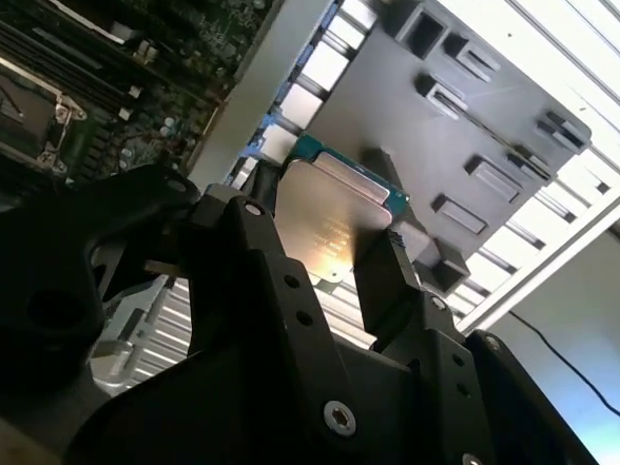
Looking through the camera, pixel (370, 316) is about 13 cm away.
Measured from the camera, pixel (522, 401) is 9 cm away.
The camera is separated from pixel (301, 215) by 14 cm.
Between pixel (181, 169) and pixel (515, 287), the one closer to the camera is pixel (181, 169).
The depth at pixel (399, 114) is 36 cm.
The estimated depth of pixel (13, 405) from the camera is 6 cm.
